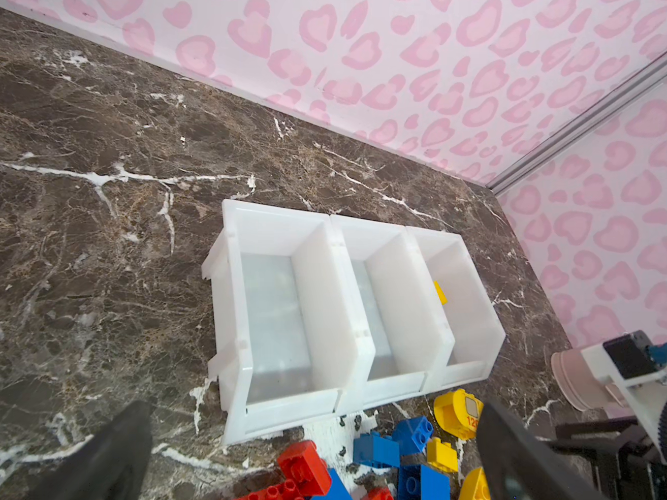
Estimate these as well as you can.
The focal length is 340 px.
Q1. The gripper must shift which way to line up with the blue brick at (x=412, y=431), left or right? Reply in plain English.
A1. To line up with the blue brick at (x=412, y=431), the gripper must shift right.

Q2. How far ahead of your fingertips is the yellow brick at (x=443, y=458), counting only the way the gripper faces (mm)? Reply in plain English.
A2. The yellow brick at (x=443, y=458) lies ahead of the gripper tips, along the gripper axis, by 164 mm.

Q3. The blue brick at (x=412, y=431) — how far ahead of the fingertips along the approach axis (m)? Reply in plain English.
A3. In the pointing direction, the distance still to close between the jaws and the blue brick at (x=412, y=431) is 0.159 m.

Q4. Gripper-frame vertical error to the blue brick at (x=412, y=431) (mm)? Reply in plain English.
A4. The up/down move of the end effector in its own frame that lines it up with the blue brick at (x=412, y=431) is 244 mm down.

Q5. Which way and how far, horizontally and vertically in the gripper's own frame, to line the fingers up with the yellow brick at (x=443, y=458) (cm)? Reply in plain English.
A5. In the gripper's own frame, pointing the fingers straight at the yellow brick at (x=443, y=458) calls for a shift of 14.4 cm to the right and 29.4 cm down.

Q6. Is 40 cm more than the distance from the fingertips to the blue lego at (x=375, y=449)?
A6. Yes.

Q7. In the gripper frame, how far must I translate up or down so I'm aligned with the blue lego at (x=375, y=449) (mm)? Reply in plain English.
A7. The up/down move of the end effector in its own frame that lines it up with the blue lego at (x=375, y=449) is 231 mm down.

